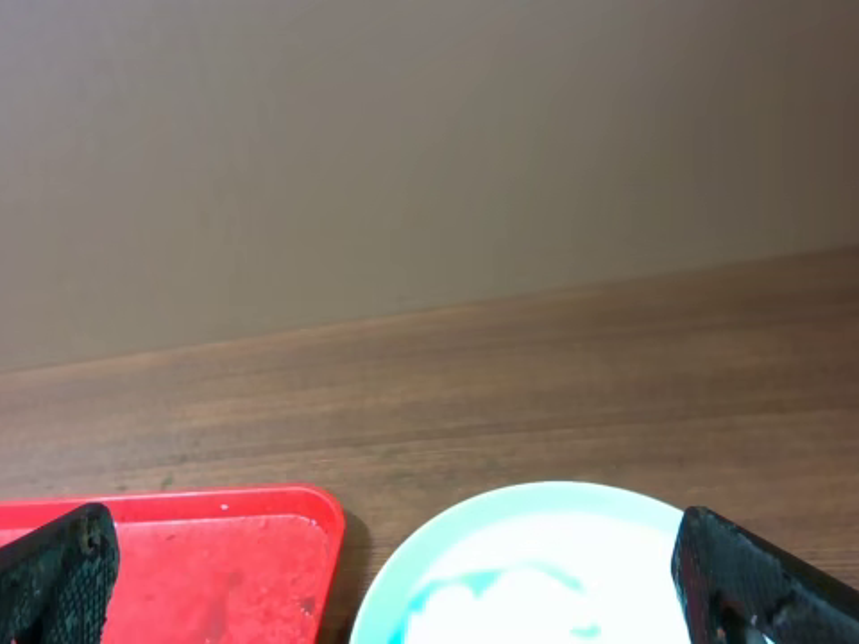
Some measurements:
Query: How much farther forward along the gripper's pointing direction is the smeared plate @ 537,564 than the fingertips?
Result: That'd be 5.8 in.
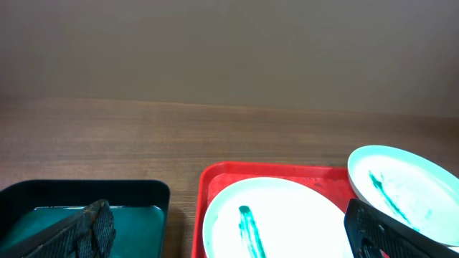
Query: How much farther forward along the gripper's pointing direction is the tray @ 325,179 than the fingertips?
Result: That'd be 9.6 in.
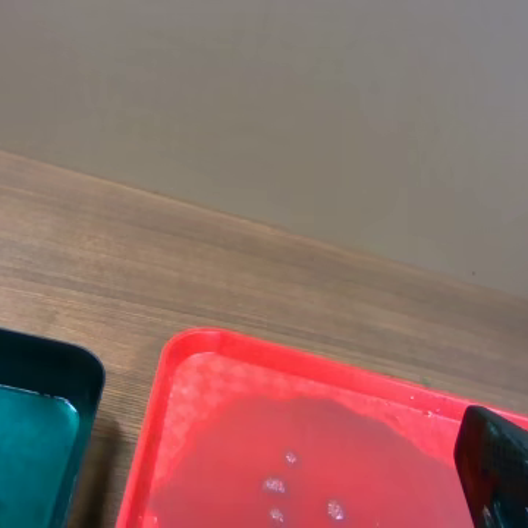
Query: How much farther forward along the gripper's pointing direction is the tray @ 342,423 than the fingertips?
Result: That'd be 7.7 in.
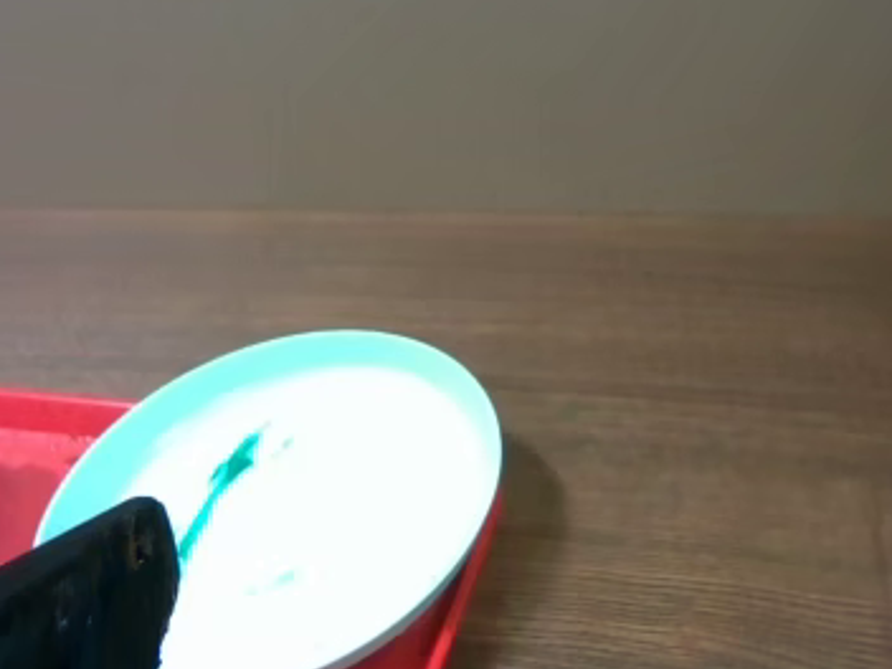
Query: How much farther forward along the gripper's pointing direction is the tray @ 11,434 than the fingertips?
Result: That'd be 10.4 in.
